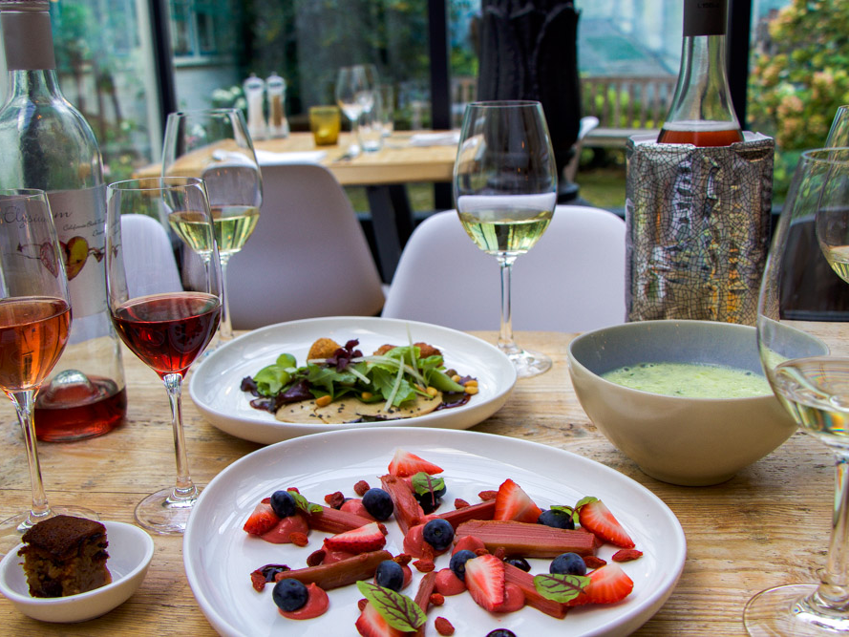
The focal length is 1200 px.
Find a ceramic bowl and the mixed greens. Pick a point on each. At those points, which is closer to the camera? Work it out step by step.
Ceramic bowl: pixel (680, 419), depth ≈ 71.2 cm
Mixed greens: pixel (353, 377), depth ≈ 86.3 cm
Depths: 71.2 < 86.3
Closer to the camera: ceramic bowl
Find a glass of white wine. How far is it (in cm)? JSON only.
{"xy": [506, 195], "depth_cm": 96.6}
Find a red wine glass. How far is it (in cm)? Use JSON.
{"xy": [167, 308], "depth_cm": 72.4}
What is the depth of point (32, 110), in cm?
82.5
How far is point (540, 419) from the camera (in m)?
0.862
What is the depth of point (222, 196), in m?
1.059
